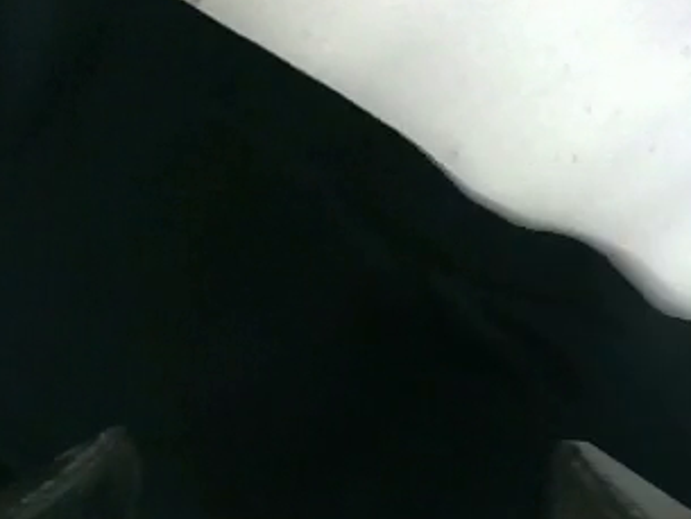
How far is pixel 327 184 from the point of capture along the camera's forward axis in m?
0.30

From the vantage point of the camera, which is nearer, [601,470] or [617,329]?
[601,470]

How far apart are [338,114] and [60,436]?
5.35 inches

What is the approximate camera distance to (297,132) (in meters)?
0.30

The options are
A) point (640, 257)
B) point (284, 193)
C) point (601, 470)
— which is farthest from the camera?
point (640, 257)

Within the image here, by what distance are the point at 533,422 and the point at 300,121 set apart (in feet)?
0.42

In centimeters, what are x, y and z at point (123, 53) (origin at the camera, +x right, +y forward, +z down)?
(-6.8, 28.2, -6.3)

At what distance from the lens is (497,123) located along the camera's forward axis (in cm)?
31.3

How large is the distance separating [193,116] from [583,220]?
13.9 centimetres

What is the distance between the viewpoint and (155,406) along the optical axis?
27.8 cm

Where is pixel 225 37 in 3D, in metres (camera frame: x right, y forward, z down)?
(-0.038, 0.292, -0.070)

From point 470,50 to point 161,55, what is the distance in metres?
0.10

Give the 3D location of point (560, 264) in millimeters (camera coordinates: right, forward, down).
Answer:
(76, 311, 2)

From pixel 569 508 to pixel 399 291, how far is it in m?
0.17

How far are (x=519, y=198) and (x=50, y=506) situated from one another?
9.02 inches

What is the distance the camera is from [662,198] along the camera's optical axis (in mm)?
325

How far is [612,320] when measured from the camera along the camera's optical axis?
12.30 inches

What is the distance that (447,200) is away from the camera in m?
0.30

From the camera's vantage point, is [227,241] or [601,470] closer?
[601,470]

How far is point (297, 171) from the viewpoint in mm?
294

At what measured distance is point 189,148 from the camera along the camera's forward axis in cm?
28.7

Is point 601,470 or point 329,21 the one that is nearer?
point 601,470

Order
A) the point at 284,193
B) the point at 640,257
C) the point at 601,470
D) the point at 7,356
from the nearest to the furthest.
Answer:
the point at 601,470 → the point at 7,356 → the point at 284,193 → the point at 640,257
